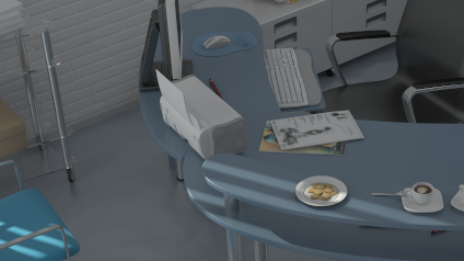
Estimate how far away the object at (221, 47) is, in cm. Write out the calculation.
Edge pixels: (192, 49), (258, 38)
Actual size ≈ 28.7 cm
Apparent size = sqrt((258 - 192)^2 + (49 - 38)^2) = 67 px
Focal length ≈ 970 px
Depth = focal length * actual size / apparent size = 970 * 28.7 / 67 = 415.5 cm
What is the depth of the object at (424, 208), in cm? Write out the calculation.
Edge pixels: (401, 202), (443, 202)
Actual size ≈ 12.6 cm
Apparent size = 443 - 401 = 42 px
Depth = focal length * actual size / apparent size = 970 * 12.6 / 42 = 291.0 cm
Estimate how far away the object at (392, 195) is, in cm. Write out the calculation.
Edge pixels: (371, 195), (409, 192)
Actual size ≈ 11.6 cm
Apparent size = sqrt((409 - 371)^2 + (195 - 192)^2) = 38 px
Depth = focal length * actual size / apparent size = 970 * 11.6 / 38 = 296.1 cm
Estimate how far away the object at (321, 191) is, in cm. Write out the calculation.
Edge pixels: (295, 191), (347, 191)
Actual size ≈ 16.3 cm
Apparent size = 347 - 295 = 52 px
Depth = focal length * actual size / apparent size = 970 * 16.3 / 52 = 304.1 cm
